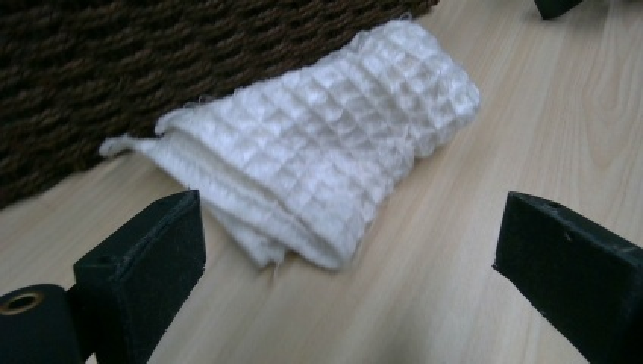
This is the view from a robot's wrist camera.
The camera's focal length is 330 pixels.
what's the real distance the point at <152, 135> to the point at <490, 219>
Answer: 7.8 inches
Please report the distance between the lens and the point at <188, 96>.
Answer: 7.8 inches
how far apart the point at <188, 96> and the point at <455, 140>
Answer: 6.4 inches
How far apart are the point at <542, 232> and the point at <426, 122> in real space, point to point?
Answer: 3.8 inches
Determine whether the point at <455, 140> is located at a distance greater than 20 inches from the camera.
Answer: Nope
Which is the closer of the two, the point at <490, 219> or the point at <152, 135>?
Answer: The point at <490, 219>
